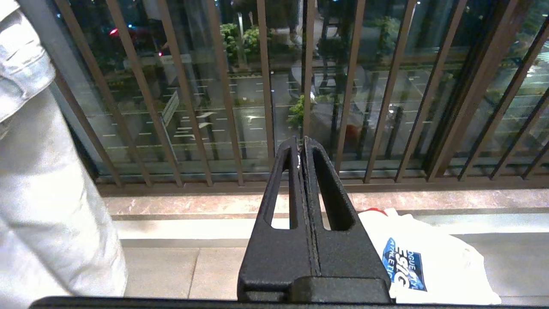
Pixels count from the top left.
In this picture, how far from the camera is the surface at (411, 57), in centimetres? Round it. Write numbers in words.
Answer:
eighty-two centimetres
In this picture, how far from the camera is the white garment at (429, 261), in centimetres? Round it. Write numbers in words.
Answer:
eighty-seven centimetres
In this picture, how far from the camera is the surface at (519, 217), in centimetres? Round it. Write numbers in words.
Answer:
one hundred seventeen centimetres
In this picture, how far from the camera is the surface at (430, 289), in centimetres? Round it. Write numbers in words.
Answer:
eighty centimetres
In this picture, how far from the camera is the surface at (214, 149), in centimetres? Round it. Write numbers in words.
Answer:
one hundred seven centimetres
